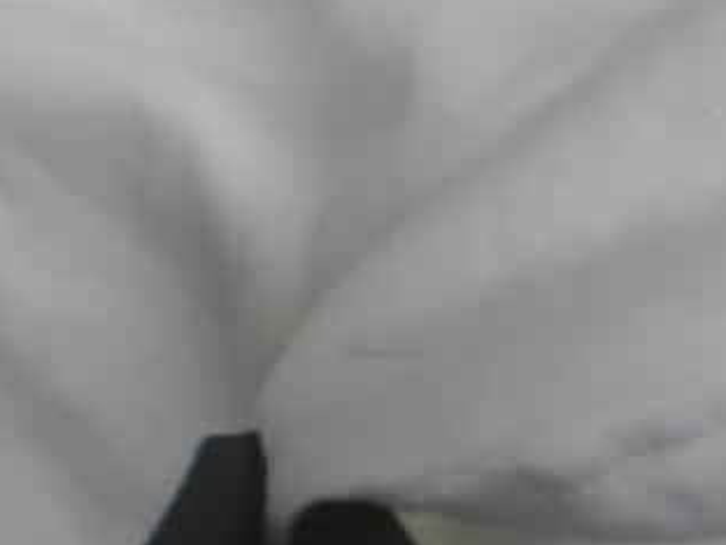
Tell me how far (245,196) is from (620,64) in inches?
2.16

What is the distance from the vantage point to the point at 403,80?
162 mm

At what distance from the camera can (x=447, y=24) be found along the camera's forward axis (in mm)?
159

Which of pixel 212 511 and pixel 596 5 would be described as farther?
pixel 596 5

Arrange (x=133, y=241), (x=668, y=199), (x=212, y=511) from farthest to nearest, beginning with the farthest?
1. (x=133, y=241)
2. (x=668, y=199)
3. (x=212, y=511)

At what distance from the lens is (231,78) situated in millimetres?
168

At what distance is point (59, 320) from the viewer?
7.13 inches

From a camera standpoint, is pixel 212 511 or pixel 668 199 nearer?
pixel 212 511

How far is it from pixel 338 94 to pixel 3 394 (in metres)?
0.07

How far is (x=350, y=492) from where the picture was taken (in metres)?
0.10

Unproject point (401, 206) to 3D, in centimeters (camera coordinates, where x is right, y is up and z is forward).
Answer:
(0.5, 0.9, 16.3)

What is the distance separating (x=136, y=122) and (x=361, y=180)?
3.4 centimetres

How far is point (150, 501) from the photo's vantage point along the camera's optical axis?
18.7cm

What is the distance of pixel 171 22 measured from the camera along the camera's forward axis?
0.550 ft

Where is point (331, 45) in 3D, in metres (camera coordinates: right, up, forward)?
(-0.004, 0.033, 0.164)

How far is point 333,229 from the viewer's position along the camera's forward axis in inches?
6.62

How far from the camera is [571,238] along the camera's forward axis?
0.14 metres

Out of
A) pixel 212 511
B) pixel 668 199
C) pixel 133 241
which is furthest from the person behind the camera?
pixel 133 241

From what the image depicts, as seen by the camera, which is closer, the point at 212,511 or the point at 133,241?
the point at 212,511

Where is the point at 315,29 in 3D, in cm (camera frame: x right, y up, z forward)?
(-0.7, 3.5, 16.4)

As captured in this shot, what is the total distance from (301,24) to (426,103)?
22 mm

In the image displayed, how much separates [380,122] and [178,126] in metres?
0.03

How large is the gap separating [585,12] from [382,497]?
7.4 centimetres
